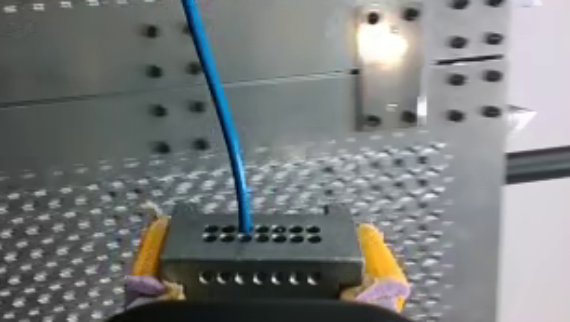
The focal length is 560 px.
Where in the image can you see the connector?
(259, 263)

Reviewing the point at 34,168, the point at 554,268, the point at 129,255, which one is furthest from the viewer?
the point at 554,268

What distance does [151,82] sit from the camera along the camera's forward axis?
0.43 m

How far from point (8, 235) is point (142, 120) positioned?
0.466 ft

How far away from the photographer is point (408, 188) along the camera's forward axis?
483 mm

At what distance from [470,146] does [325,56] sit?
0.15 meters

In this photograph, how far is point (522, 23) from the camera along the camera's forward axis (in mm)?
484

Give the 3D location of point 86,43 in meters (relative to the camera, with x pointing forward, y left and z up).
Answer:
(0.411, 0.148, 0.088)

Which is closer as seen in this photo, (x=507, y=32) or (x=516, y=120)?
(x=507, y=32)

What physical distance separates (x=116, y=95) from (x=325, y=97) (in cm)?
16.4

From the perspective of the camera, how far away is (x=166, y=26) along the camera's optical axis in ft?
1.37

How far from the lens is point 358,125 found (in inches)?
18.15

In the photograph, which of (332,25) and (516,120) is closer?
(332,25)

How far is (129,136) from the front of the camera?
1.420 ft

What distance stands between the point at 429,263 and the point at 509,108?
0.498 feet

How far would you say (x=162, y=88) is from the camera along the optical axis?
428 millimetres

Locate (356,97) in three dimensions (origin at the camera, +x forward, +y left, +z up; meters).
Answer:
(0.455, -0.058, 0.051)

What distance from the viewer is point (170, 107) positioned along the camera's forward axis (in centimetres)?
43.2
